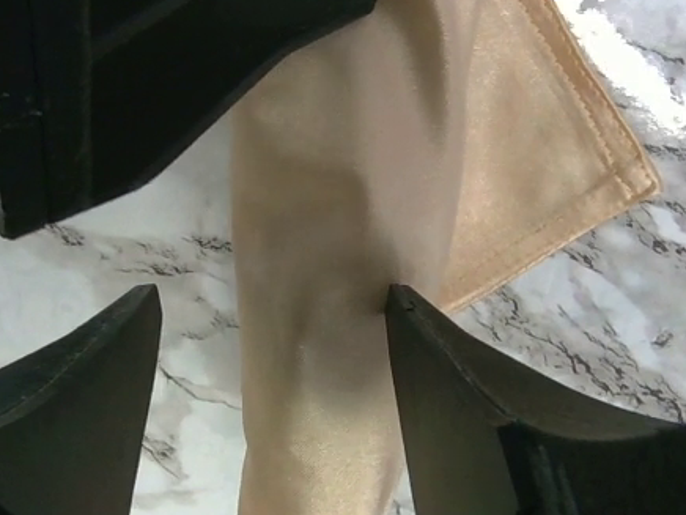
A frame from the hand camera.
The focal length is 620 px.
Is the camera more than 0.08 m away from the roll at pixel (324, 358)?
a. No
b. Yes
b.
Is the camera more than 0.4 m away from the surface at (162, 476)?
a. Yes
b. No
b.
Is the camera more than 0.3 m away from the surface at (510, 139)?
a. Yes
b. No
b.
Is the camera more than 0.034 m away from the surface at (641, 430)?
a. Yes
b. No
a.
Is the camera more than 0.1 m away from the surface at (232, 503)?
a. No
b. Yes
b.
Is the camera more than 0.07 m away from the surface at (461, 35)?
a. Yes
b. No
a.
